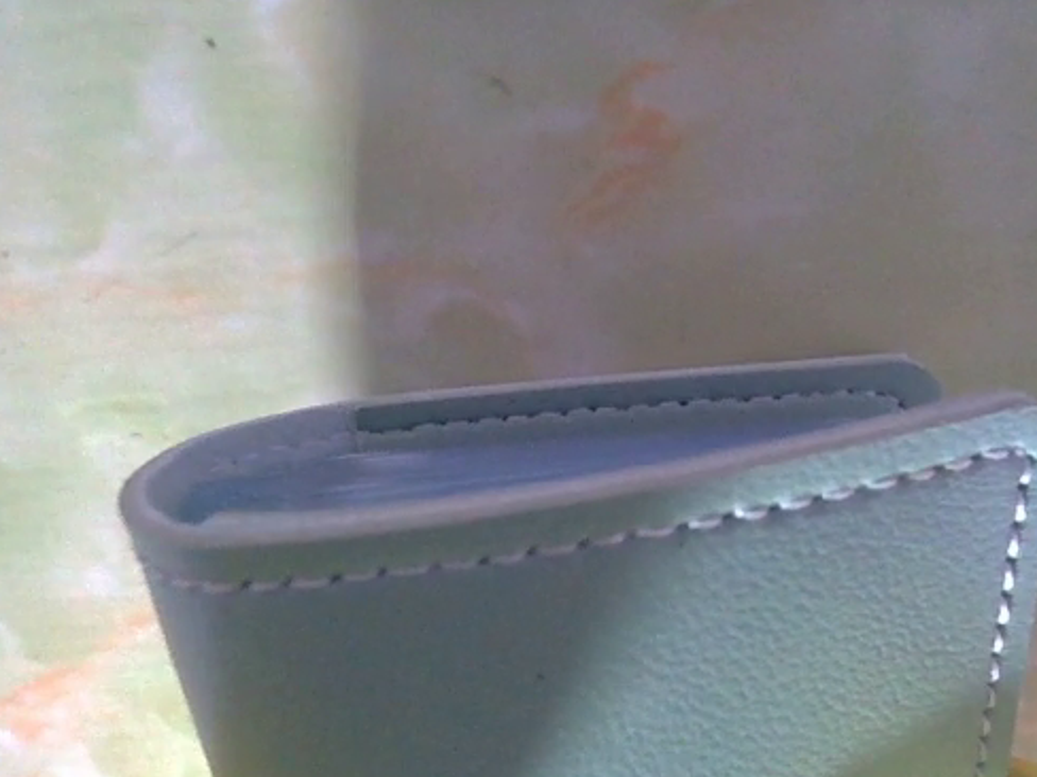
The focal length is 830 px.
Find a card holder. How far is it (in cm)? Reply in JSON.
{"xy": [640, 674], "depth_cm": 5.5}
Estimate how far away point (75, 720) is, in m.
0.10
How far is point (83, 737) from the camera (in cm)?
9.7
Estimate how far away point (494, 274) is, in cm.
8.1
